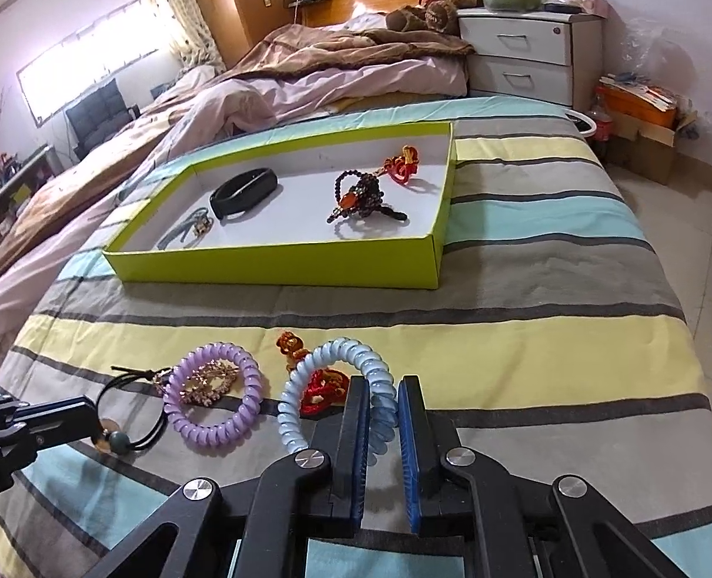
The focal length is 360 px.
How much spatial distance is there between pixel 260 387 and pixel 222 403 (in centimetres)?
2.7

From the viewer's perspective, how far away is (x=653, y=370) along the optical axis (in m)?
0.12

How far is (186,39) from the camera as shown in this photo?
2.09 meters

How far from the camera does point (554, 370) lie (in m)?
0.13

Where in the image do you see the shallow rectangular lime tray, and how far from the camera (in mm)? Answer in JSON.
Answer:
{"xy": [277, 268], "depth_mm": 202}

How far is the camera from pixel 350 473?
0.07 metres

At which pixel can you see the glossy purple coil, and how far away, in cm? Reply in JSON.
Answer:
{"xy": [213, 403], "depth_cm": 16.8}

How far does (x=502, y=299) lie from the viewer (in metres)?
0.17

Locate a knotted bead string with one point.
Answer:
[363, 197]

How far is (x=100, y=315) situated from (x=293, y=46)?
185.8 centimetres

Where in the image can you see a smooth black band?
[245, 191]

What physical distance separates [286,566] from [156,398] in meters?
0.17

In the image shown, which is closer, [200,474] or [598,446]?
[598,446]

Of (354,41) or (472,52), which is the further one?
(354,41)

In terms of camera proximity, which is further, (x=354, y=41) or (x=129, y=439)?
(x=354, y=41)

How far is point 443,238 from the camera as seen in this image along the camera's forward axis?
0.19m

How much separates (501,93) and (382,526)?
128.7 centimetres

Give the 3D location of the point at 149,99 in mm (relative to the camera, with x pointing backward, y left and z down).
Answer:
(-2236, 1661, -1497)

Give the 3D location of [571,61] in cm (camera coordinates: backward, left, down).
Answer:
(-77.3, -62.3, -68.4)

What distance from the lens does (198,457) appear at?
0.479 feet

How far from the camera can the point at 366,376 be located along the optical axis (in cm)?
12.8
